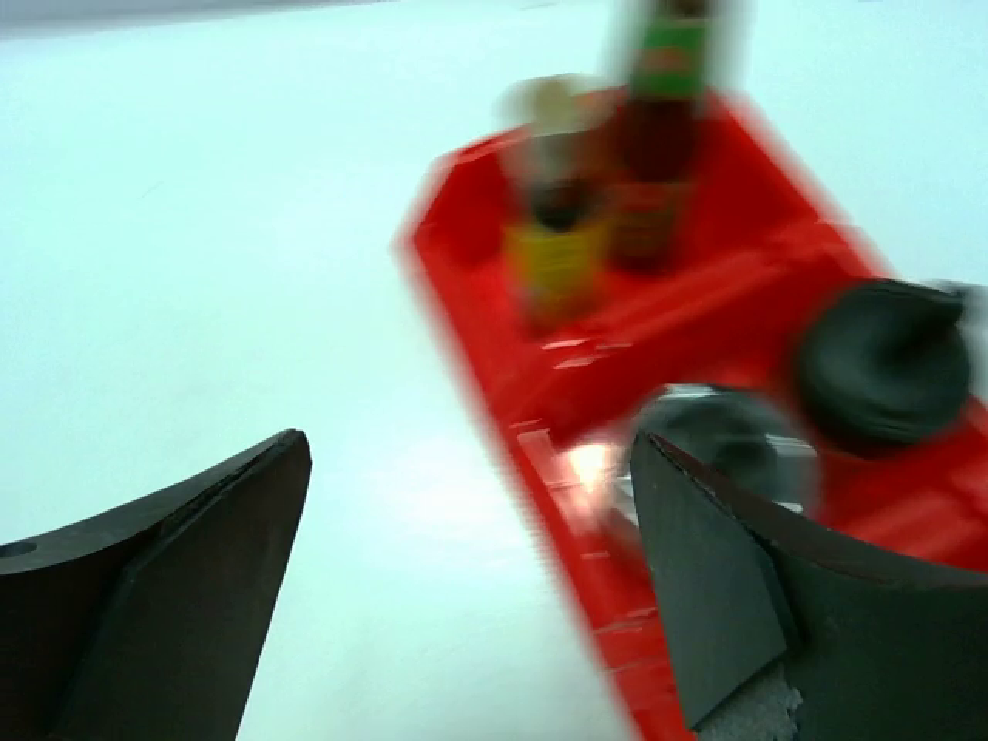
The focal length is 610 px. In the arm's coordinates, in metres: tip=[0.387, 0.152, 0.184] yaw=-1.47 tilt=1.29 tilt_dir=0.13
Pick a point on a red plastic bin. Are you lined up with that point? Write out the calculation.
Red plastic bin: at (741, 255)
Going straight down, the gripper lands at: (517, 543)
Gap right in the image ≈ 0.107 m
Gap up in the image ≈ 0.114 m
Image right, in the arm's axes = (cos(yaw), sin(yaw)) = (cos(-1.47), sin(-1.47)) = (0.101, -0.995)
Image up, in the arm's axes = (-sin(yaw), cos(yaw)) = (0.995, 0.101)
Move = gap right × image right + gap up × image up = 0.107 × (0.101, -0.995) + 0.114 × (0.995, 0.101) = (0.124, -0.095) m
Target = tip + move = (0.387, 0.152) + (0.124, -0.095) = (0.511, 0.057) m
Distance to move = √(0.124² + (-0.095)²) = 0.156 m
Lined up (within 0.02 m)? 0.156 ≥ 0.02, so no
